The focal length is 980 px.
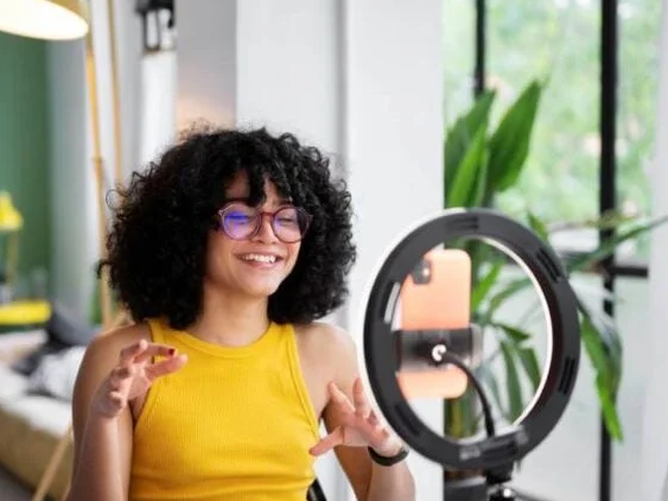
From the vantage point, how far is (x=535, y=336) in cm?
355

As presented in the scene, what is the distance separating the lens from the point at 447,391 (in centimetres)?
106

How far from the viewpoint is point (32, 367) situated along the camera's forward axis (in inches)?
176

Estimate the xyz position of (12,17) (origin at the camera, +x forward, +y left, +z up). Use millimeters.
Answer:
(1927, 643, 466)

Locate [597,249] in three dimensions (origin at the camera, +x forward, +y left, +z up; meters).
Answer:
(2.61, -0.69, 0.00)

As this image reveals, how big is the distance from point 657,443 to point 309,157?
1313 mm

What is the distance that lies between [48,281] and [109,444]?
5.57m

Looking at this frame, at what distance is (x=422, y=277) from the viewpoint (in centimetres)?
105

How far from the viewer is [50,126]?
651 cm

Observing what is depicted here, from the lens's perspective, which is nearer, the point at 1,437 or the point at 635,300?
the point at 635,300

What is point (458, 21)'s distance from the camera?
410cm

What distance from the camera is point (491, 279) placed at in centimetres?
251

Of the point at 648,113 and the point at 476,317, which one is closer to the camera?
the point at 476,317

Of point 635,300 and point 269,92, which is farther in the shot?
point 635,300

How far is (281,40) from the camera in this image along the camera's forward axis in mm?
1946

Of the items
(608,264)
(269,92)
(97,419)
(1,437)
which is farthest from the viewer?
(1,437)

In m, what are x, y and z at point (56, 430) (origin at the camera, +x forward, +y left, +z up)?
(3.42, 0.98, -0.63)

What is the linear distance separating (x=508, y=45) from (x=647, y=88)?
2.59 feet

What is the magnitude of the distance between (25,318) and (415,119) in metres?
4.05

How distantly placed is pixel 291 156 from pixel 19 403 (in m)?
2.78

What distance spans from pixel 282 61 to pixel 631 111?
180 cm

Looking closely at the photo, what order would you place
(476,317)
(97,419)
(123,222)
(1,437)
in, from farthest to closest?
(1,437), (476,317), (123,222), (97,419)

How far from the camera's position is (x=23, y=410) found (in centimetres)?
374
